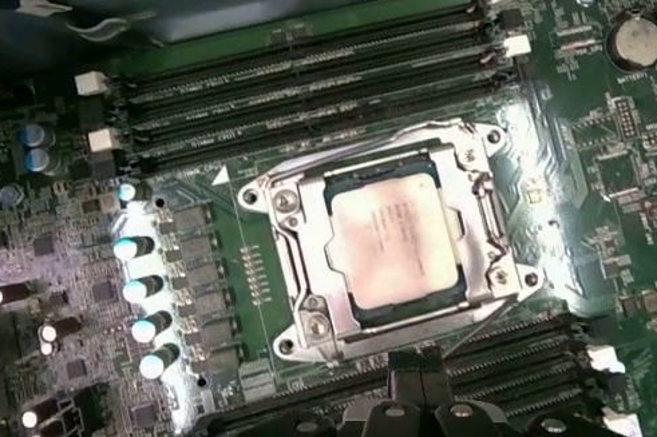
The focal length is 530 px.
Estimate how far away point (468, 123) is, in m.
0.200
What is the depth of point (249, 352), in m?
0.191
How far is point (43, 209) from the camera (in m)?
0.189
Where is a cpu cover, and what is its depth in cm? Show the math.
Location: (475, 219)
Edges: (283, 270), (500, 212)
Span in pixels = sqrt((500 - 283)^2 + (270 - 212)^2) = 225 px
Actual span: about 8.2 cm
Distance from the camera = focal length * actual span / span in pixels = 530 * 8.2 / 225 = 19.3 cm
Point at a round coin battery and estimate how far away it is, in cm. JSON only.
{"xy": [633, 42], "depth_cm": 20.7}
